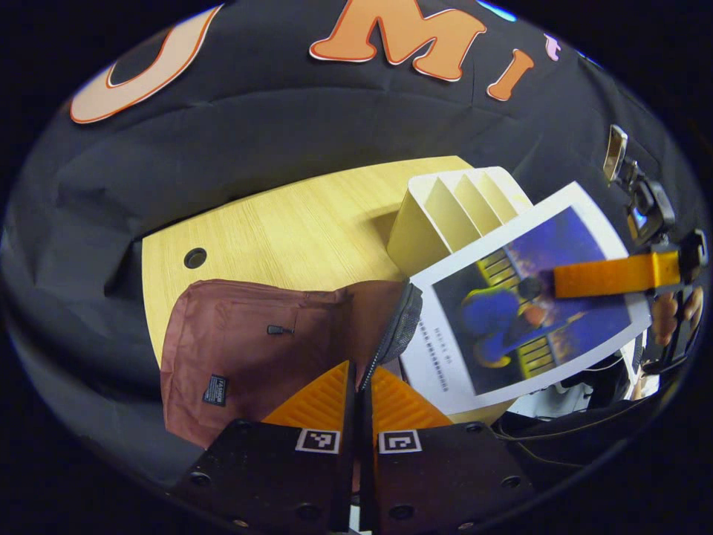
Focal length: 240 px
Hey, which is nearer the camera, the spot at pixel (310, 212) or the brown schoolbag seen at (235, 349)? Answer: brown schoolbag seen at (235, 349)
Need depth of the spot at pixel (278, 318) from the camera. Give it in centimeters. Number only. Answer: 35
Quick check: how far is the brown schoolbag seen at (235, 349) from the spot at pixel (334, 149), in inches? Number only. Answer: 21
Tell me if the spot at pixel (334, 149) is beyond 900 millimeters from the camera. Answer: Nope
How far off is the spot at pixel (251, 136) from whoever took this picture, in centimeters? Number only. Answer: 36
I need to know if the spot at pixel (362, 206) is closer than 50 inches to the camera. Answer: Yep
